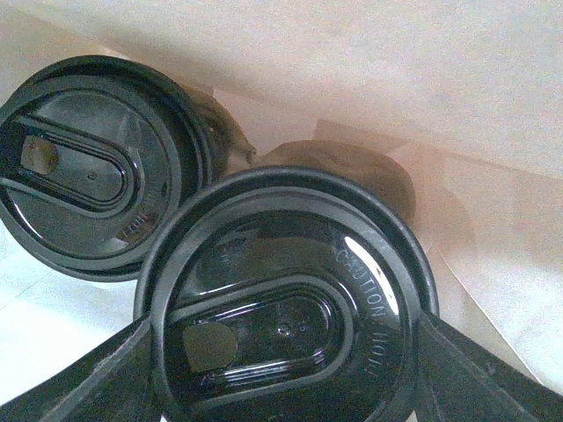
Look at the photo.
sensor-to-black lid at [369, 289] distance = 88 mm
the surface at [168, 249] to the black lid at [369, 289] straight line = 56 mm
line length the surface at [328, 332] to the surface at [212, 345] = 30 mm
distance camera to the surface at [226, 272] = 90 mm
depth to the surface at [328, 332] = 89 mm
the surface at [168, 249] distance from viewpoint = 96 mm
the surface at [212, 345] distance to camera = 89 mm
